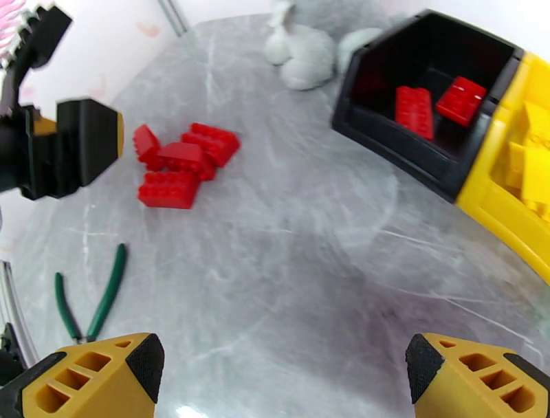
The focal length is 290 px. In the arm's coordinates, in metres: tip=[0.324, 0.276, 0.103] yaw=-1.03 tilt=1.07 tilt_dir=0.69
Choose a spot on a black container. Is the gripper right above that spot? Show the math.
Black container: pixel (392, 141)
Spot straight below the gripper: (325, 363)
Gap right in the image ~ 0.066 m
Gap up in the image ~ 0.140 m
Image right, in the arm's axes = (cos(yaw), sin(yaw)) = (cos(-1.03), sin(-1.03)) = (0.515, -0.857)
Image up, in the arm's axes = (-sin(yaw), cos(yaw)) = (0.857, 0.515)
Move = gap right * image right + gap up * image up = 0.066 * (0.515, -0.857) + 0.140 * (0.857, 0.515) = (0.154, 0.016) m
New position = tip + move = (0.324, 0.276) + (0.154, 0.016) = (0.478, 0.292) m
Length of the move = sqrt(0.154**2 + 0.016**2) = 0.155 m
Lined up (within 0.02 m)? 0.155 >= 0.02, so no
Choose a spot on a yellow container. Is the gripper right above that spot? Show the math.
Yellow container: pixel (502, 213)
Spot straight below the gripper: (325, 363)
Gap right in the image ~ 0.127 m
Gap up in the image ~ 0.067 m
Image right, in the arm's axes = (cos(yaw), sin(yaw)) = (cos(-1.03), sin(-1.03)) = (0.515, -0.857)
Image up, in the arm's axes = (-sin(yaw), cos(yaw)) = (0.857, 0.515)
Move = gap right * image right + gap up * image up = 0.127 * (0.515, -0.857) + 0.067 * (0.857, 0.515) = (0.123, -0.074) m
New position = tip + move = (0.324, 0.276) + (0.123, -0.074) = (0.447, 0.202) m
Length of the move = sqrt(0.123**2 + (-0.074)**2) = 0.144 m
Lined up (within 0.02 m)? 0.144 >= 0.02, so no
